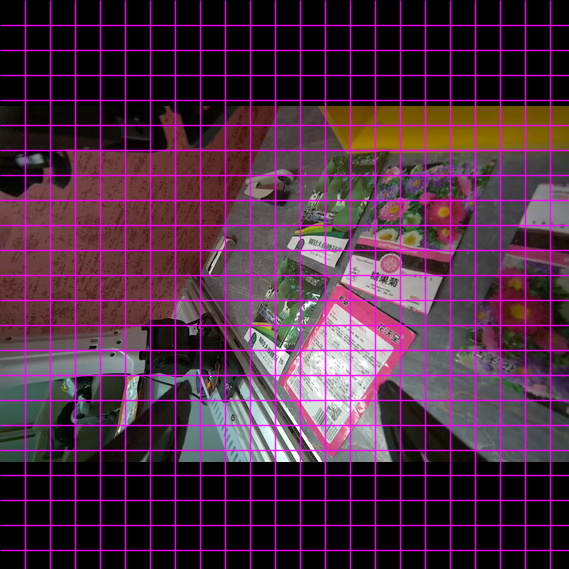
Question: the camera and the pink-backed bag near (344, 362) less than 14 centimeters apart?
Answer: nope

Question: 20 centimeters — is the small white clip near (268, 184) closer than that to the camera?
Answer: nope

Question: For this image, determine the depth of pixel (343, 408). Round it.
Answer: about 25 centimeters

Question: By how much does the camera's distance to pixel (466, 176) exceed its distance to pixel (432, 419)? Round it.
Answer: about 15 centimeters

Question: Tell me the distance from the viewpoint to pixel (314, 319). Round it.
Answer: about 31 centimeters

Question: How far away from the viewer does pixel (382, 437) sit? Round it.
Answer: about 22 centimeters

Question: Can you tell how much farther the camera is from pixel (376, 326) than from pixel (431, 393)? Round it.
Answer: about 5 centimeters

